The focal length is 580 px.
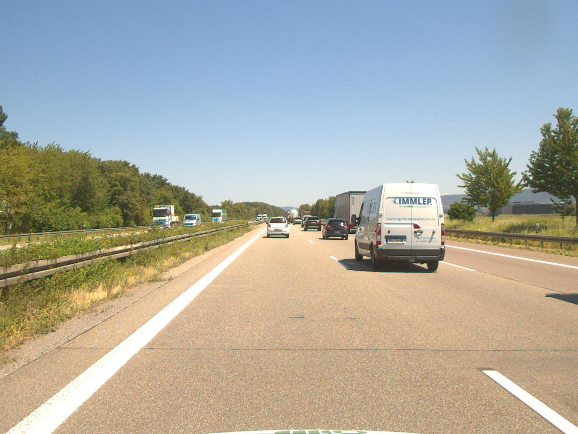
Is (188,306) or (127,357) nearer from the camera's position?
(127,357)

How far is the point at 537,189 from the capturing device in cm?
3924

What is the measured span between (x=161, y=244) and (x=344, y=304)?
1152cm

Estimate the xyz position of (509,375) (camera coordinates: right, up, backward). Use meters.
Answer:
(2.10, -1.43, -5.55)

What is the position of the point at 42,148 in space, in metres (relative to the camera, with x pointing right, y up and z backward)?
(-32.48, 8.63, -77.03)

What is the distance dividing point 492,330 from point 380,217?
8880 mm

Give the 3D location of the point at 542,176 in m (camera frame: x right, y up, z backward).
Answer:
(16.96, 2.58, -38.96)

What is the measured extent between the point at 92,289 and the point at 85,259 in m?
1.65

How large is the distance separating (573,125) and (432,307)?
33174 mm

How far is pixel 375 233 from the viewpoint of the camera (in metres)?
17.2

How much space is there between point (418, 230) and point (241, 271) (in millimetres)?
4871

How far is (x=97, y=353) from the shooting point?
249 inches

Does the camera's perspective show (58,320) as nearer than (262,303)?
Yes

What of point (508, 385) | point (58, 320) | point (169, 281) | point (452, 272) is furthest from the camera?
point (452, 272)

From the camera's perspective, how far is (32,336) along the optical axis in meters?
7.54

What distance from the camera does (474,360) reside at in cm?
617

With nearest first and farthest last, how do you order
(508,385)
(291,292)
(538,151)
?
1. (508,385)
2. (291,292)
3. (538,151)

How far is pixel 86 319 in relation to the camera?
8.85m

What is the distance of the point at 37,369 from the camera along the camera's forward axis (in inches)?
223

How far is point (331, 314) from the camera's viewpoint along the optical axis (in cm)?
918

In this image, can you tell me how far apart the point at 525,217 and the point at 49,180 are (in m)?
54.3

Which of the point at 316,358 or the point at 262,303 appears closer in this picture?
the point at 316,358

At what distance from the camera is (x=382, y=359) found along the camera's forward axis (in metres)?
6.19
